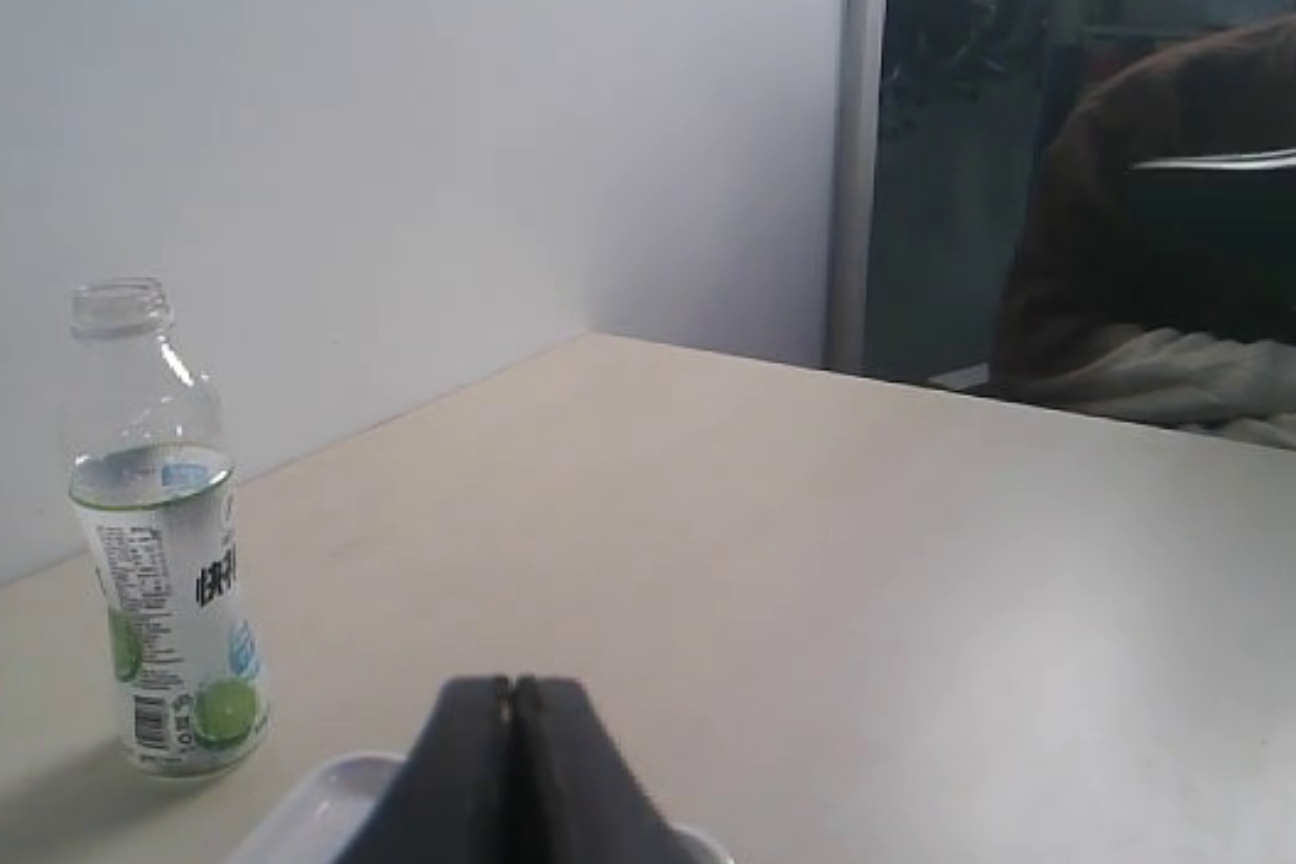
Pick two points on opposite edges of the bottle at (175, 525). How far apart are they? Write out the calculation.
Physical size ~ 6.0 cm
Edge pixels: (86, 538), (232, 517)
Apparent size = sqrt((232 - 86)**2 + (538 - 517)**2) = 148 px
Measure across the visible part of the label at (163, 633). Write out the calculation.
Physical size ~ 5.9 cm
Edge pixels: (110, 642), (246, 621)
Apparent size = sqrt((246 - 110)**2 + (642 - 621)**2) = 138 px
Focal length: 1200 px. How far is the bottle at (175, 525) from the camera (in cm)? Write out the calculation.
Distance from the camera = focal length * physical size / apparent size = 1200 * 6.0 / 148 = 48.6 cm
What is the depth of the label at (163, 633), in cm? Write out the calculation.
Distance from the camera = focal length * physical size / apparent size = 1200 * 5.9 / 138 = 51.3 cm
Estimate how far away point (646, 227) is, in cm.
122.0
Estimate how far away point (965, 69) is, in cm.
172.8
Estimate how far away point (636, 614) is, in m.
0.672
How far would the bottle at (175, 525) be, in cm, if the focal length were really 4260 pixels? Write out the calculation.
Distance from the camera = focal length * physical size / apparent size = 4260 * 6.0 / 148 = 172.7 cm
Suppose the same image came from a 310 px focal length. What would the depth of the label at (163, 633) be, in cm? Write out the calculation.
Distance from the camera = focal length * physical size / apparent size = 310 * 5.9 / 138 = 13.3 cm
